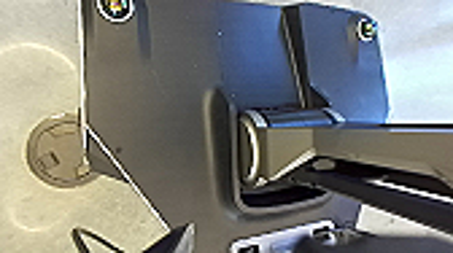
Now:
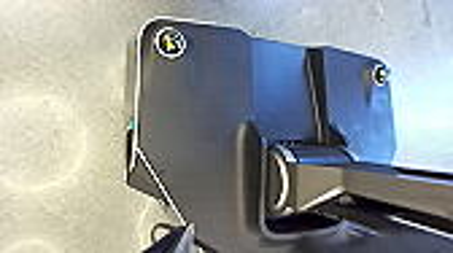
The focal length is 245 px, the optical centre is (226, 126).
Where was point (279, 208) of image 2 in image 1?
[252, 179]
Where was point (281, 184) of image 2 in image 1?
[252, 152]
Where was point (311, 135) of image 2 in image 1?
[292, 100]
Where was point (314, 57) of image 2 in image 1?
[289, 16]
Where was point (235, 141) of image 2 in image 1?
[202, 110]
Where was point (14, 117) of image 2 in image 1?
out of view
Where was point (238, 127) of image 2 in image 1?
[204, 95]
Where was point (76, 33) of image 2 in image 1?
[30, 15]
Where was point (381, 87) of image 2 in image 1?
[368, 43]
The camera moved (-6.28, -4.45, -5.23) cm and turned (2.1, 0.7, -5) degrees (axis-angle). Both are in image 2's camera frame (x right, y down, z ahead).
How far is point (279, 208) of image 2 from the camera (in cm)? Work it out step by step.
Match in image 1: (252, 179)
Lens distortion: small
With the camera's turn undone = (252, 179) rotated by (-2.1, -0.7, 5) degrees = (244, 190)
Parallax in x = 244 − 279 = -35 px
Pixels from centre = 244 − 226 = 18 px
Depth = (focal length × move right − pixels from centre × move ahead) / parallax = (245 × (-6.28) − 18 × (-5.23)) / (-35) = (-1538.6 − (-94.14)) / (-35) = -1444.46 / (-35) = 41.3 cm
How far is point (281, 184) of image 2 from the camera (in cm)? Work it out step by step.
Match in image 1: (252, 152)
Lens distortion: small
With the camera's turn undone = (252, 152) rotated by (-2.1, -0.7, 5) degrees = (246, 163)
Parallax in x = 246 − 281 = -35 px
Pixels from centre = 246 − 226 = 20 px
Depth = (focal length × move right − pixels from centre × move ahead) / parallax = (245 × (-6.28) − 20 × (-5.23)) / (-35) = (-1538.6 − (-104.6)) / (-35) = -1434 / (-35) = 41.0 cm
